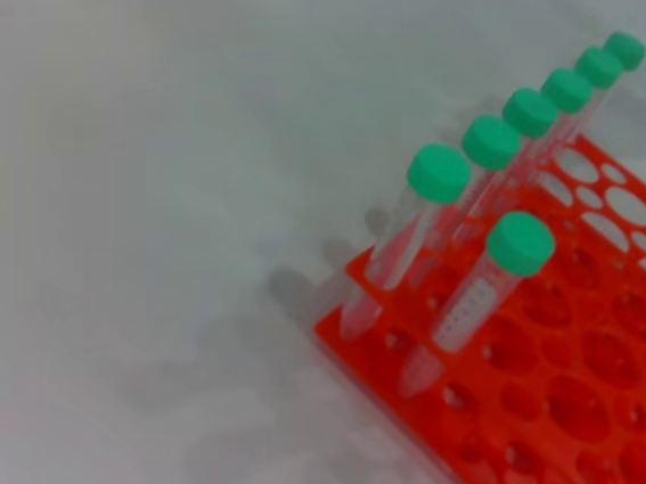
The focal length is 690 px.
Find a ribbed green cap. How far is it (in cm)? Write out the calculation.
Pixel: (520, 244)
Opposite edges: (495, 224), (545, 262)
Span in pixels = sqrt((545 - 495)^2 + (262 - 224)^2) = 63 px
Actual span: about 1.9 cm
Depth = focal length * actual span / span in pixels = 690 * 1.9 / 63 = 20.8 cm
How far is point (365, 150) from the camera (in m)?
0.402
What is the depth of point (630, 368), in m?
0.296
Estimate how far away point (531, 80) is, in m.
0.527
